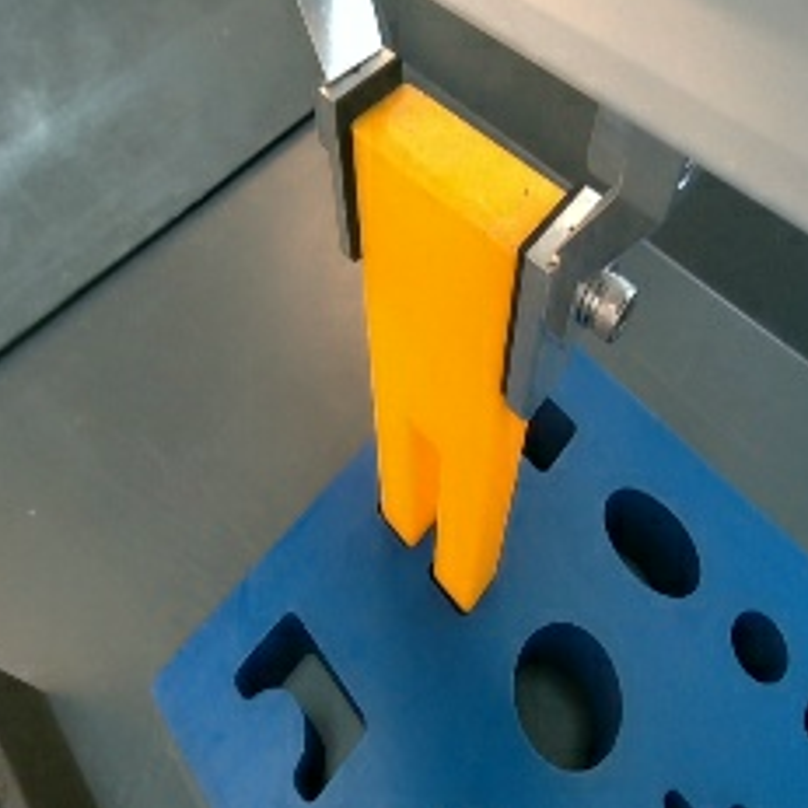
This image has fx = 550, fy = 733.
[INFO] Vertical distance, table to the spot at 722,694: 48 mm
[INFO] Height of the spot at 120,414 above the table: 0 mm
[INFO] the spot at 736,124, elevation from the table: 231 mm
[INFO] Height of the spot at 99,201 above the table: 22 mm
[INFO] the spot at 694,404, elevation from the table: 0 mm
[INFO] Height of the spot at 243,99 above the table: 21 mm
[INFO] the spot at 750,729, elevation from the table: 48 mm
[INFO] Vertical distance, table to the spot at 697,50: 235 mm
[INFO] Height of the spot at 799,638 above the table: 49 mm
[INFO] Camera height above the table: 273 mm
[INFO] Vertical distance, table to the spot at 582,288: 191 mm
